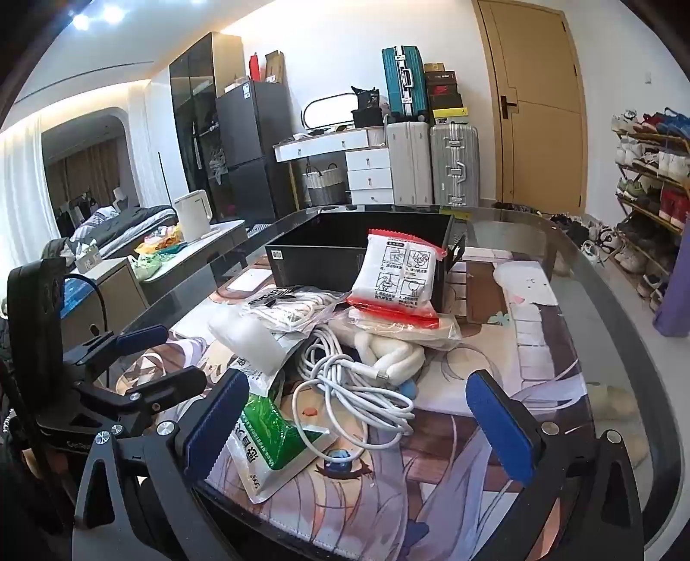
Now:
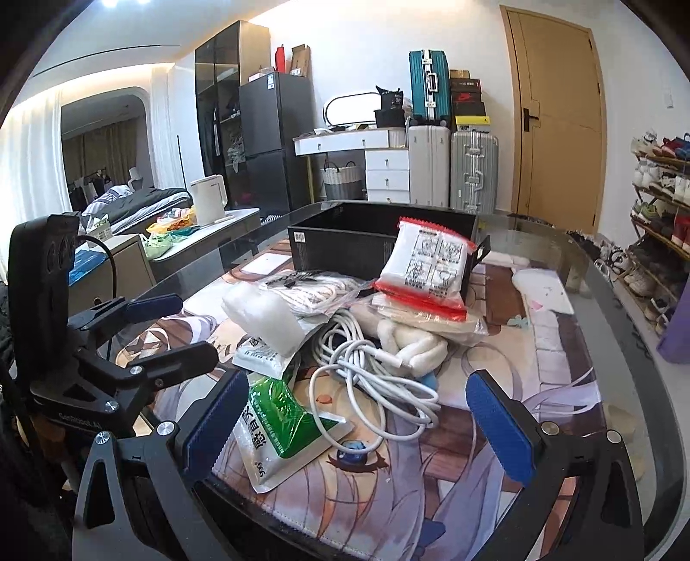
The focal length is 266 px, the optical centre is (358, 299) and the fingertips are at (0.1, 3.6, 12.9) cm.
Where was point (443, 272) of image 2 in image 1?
[412, 282]
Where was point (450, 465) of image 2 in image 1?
[431, 468]
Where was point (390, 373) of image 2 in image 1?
[369, 384]
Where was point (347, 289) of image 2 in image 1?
[325, 304]
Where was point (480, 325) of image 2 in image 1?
[454, 330]
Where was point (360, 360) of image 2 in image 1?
[338, 375]
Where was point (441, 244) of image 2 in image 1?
[409, 254]
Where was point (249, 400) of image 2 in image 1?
[240, 418]
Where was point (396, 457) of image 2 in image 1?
[378, 463]
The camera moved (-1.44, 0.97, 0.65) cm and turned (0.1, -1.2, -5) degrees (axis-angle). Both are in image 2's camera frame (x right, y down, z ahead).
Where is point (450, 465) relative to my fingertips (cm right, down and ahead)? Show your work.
Same point in image 1: (431, 468)
Lens distortion: too large to triangulate
Depth by eye ≈ 11.9 cm
Right of the camera ≈ 5.1 cm
Down from the camera ≈ 9.2 cm
Offset = (right, down, depth) − fingertips = (5.1, 9.2, 11.9) − (0.1, 3.6, 12.9) = (5.0, 5.6, -1.0) cm
Between the fingers? no
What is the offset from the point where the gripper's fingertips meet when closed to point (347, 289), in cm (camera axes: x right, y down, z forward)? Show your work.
Same point in image 1: (325, 304)
Lens distortion: small
Corrected for the turn = (325, 304) rotated by (-0.1, 1.2, 5) degrees = (330, 302)
Disparity in x = 330 − 347 = -17 px
Pixels from centre = 330 − 358 = -28 px
Depth = (focal length × move right − pixels from centre × move ahead) ÷ disparity = (266 × (-1.44) − (-28) × 0.65) ÷ (-17) = (-383.04 − (-18.2)) ÷ (-17) = -364.84 ÷ (-17) = 21.5 cm
Right of the camera = (x − centre x) × depth ÷ focal length = (347 − 358) × 21.5 ÷ 266 = -0.9 cm
Down from the camera = (y − centre y) × depth ÷ focal length = (289 − 299) × 21.5 ÷ 266 = -0.8 cm
Offset = (right, down, depth) − fingertips = (-0.9, -0.8, 21.5) − (0.1, 3.6, 12.9) = (-1.0, -4.4, 8.6) cm
Between the fingers? no
